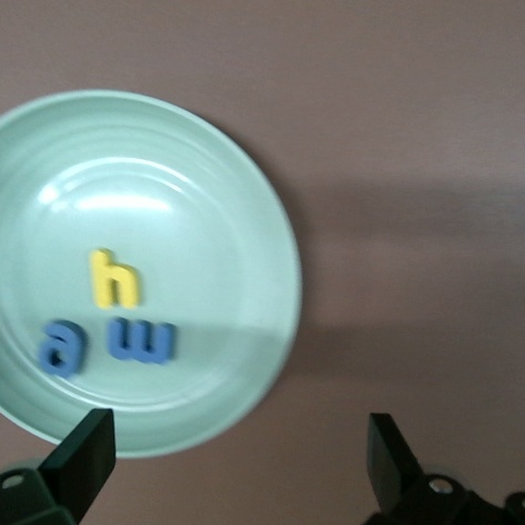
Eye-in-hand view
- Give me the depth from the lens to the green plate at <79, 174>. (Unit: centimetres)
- Roughly 24 centimetres.
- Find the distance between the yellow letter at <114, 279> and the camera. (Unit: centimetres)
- Approximately 25 centimetres.
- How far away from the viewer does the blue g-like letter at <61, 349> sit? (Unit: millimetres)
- Roughly 252 millimetres.
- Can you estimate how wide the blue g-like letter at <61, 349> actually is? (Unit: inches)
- Best guess: 1 inch.
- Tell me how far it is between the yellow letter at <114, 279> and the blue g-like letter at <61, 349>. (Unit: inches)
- The distance is about 2 inches.
